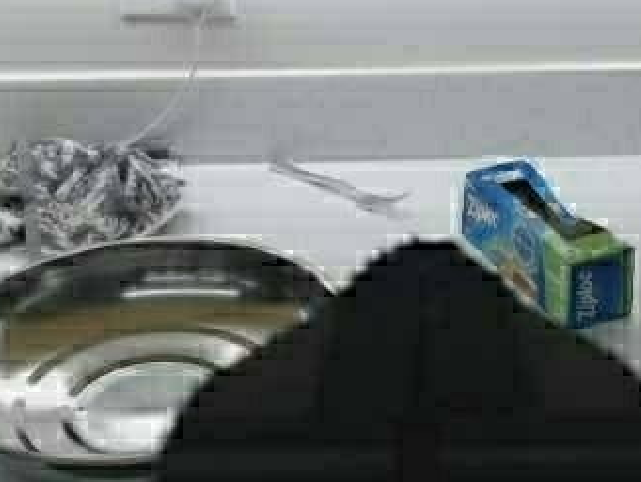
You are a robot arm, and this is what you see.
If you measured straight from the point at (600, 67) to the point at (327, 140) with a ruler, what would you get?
273 millimetres

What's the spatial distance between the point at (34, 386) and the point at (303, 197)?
345 millimetres

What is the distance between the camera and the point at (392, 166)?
1237 millimetres

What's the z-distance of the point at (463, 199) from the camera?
1089 millimetres

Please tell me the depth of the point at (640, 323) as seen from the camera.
959 millimetres

